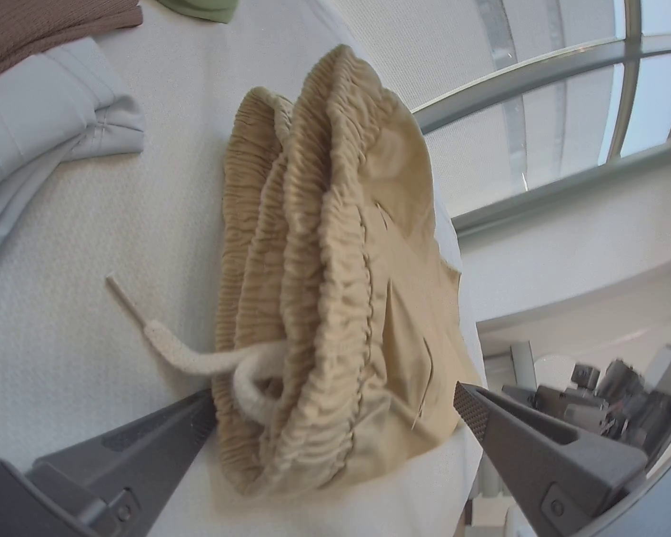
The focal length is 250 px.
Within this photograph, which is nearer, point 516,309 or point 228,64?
point 228,64

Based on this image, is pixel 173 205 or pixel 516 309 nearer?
pixel 173 205

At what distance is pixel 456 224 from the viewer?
6.098 ft

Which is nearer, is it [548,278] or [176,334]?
[176,334]

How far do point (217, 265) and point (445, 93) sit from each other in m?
1.599

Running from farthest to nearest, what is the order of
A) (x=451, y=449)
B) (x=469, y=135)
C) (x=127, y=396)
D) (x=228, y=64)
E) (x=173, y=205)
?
(x=469, y=135), (x=451, y=449), (x=228, y=64), (x=173, y=205), (x=127, y=396)

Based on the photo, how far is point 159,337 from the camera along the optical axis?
6.2cm

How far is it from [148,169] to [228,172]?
1.28 inches

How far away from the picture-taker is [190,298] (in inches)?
2.92

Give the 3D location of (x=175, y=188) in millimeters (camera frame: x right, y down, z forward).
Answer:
(-58, -29, 78)

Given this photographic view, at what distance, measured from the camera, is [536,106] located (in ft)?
3.440

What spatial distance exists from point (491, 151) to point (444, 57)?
0.726m

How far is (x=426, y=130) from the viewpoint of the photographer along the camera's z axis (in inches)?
48.61

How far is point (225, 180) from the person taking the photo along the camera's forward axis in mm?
96

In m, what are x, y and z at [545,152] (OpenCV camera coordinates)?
(1.519, -0.833, 1.335)

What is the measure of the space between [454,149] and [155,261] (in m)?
1.757

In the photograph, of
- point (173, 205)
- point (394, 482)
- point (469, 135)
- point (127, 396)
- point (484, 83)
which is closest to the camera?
point (127, 396)

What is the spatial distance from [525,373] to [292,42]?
2543 millimetres

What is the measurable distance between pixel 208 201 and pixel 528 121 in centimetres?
187.7

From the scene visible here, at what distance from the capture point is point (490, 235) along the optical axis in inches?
73.56

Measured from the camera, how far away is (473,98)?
107.3cm

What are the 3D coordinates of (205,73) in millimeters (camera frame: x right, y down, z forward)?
(-68, -102, 98)

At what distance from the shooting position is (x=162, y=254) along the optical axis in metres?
0.070
